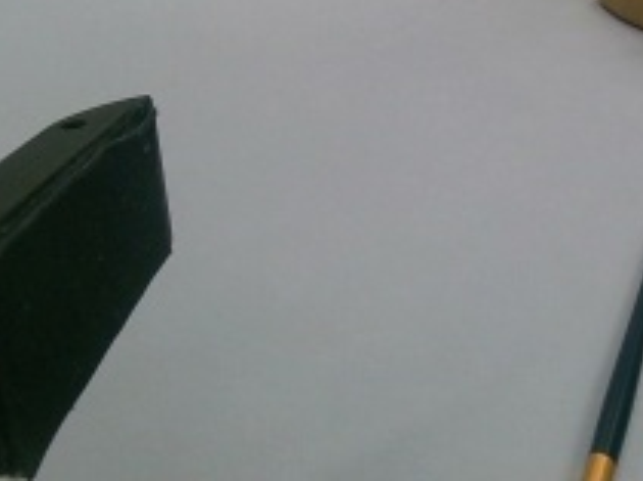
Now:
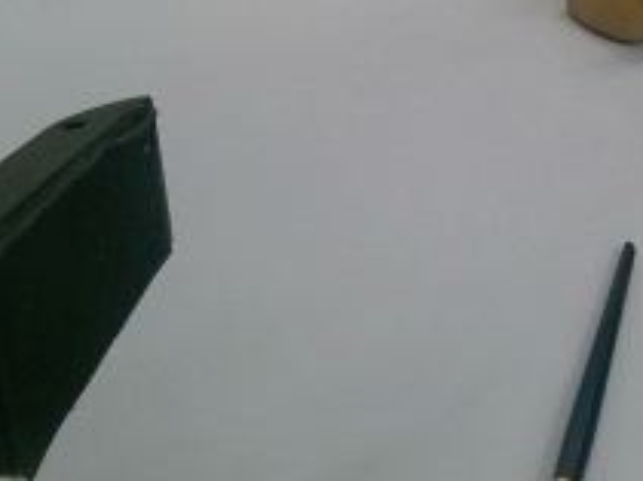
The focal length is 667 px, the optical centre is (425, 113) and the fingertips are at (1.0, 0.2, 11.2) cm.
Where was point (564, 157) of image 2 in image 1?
[596, 145]
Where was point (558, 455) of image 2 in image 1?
[592, 438]
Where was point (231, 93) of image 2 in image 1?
[257, 75]
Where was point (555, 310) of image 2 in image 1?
[588, 294]
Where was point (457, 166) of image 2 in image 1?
[487, 151]
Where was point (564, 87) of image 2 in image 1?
[596, 75]
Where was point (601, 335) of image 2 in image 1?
[635, 319]
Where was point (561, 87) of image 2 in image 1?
[593, 75]
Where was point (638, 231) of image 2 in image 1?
out of view
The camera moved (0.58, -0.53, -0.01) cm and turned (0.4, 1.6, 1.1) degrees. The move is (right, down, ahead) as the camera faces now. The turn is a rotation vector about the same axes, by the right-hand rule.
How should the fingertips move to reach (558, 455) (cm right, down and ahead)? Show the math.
In image 1: (592, 438)
Lens distortion: small
Without the rotation = (592, 438) rotated by (-0.4, -1.6, -1.1) degrees = (579, 438)
Shift in x = 579 - 558 = 21 px
Pixels from centre = 579 - 425 = 154 px
Depth = (focal length · move right - pixels from centre · move ahead) / shift = (667 · 0.58 - 154 · (-0.01)) / 21 = (386.86 - (-1.54)) / 21 = 388.4 / 21 = 18.5 cm
Right of the camera = (x - centre x) · depth / focal length = (558 - 425) · 18.5 / 667 = 3.7 cm
Down from the camera = (y - centre y) · depth / focal length = (455 - 113) · 18.5 / 667 = 9.5 cm
From the fingertips = (right, down, depth) - fingertips = (3.7, 9.5, 18.5) - (1.0, 0.2, 11.2) = (2.7, 9.3, 7.3) cm
If I closed now, would that point be between the fingertips? no
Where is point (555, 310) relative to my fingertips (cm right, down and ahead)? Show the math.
In image 1: (588, 294)
Lens distortion: small
Without the rotation = (588, 294) rotated by (-0.4, -1.6, -1.1) degrees = (572, 295)
Shift in x = 572 - 555 = 17 px
Pixels from centre = 572 - 425 = 147 px
Depth = (focal length · move right - pixels from centre · move ahead) / shift = (667 · 0.58 - 147 · (-0.01)) / 17 = (386.86 - (-1.47)) / 17 = 388.33 / 17 = 22.8 cm
Right of the camera = (x - centre x) · depth / focal length = (555 - 425) · 22.8 / 667 = 4.4 cm
Down from the camera = (y - centre y) · depth / focal length = (310 - 113) · 22.8 / 667 = 6.7 cm
From the fingertips = (right, down, depth) - fingertips = (4.4, 6.7, 22.8) - (1.0, 0.2, 11.2) = (3.4, 6.5, 11.6) cm
If I closed now, would that point be between the fingertips? no
